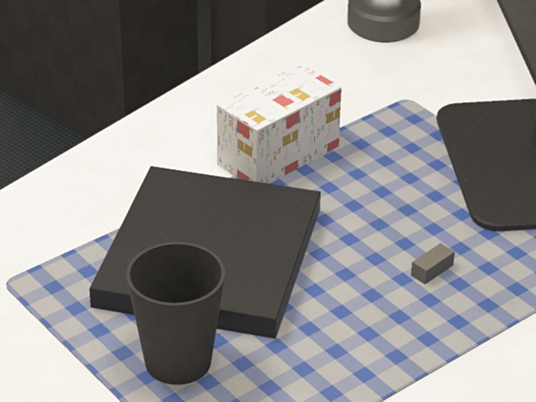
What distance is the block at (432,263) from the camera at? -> I'd estimate 5.1 ft.
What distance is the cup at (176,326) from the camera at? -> I'd estimate 4.5 ft.
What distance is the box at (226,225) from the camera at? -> I'd estimate 5.2 ft.
